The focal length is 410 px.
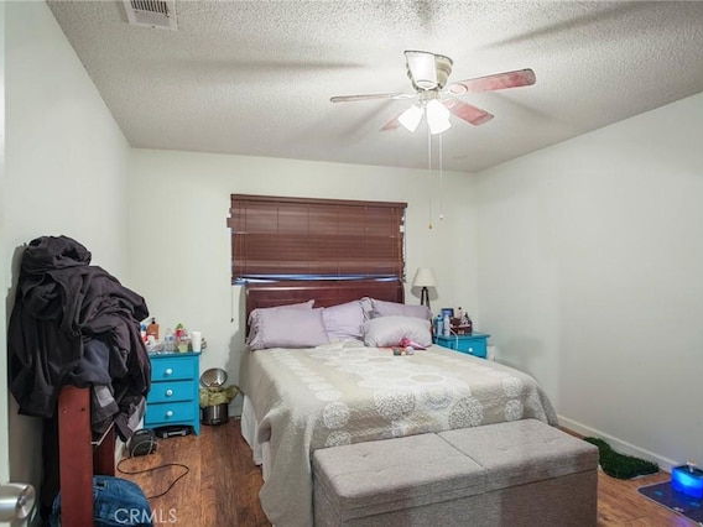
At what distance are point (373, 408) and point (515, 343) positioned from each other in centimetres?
245

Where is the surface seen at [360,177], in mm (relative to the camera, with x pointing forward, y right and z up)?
(4263, 92, 892)

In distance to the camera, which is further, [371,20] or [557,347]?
[557,347]

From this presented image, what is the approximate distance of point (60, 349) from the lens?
4.51 feet

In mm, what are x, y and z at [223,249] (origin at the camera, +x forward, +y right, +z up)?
(3783, -1195, 132)

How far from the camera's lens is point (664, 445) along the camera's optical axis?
278 centimetres

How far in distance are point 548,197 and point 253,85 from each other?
269cm

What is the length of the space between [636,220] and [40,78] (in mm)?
3549

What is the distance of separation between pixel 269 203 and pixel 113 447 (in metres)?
2.47

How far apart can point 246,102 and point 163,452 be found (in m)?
2.52

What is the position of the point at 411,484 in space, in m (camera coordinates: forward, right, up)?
(1.73, 0.25, -0.92)

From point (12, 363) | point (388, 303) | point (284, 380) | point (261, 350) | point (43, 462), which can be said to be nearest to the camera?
point (12, 363)

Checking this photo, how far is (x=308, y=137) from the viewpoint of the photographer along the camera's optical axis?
11.0 ft

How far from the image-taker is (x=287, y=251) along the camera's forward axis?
396cm

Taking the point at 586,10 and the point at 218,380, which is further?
the point at 218,380

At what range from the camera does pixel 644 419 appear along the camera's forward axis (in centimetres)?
290

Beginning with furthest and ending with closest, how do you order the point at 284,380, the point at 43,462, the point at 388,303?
1. the point at 388,303
2. the point at 284,380
3. the point at 43,462

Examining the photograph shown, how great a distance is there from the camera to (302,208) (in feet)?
13.2

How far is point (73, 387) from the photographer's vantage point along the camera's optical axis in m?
1.43

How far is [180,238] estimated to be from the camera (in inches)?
144

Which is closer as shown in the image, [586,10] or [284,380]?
[586,10]

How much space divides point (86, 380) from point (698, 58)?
3186 millimetres

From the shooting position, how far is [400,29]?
1855 millimetres
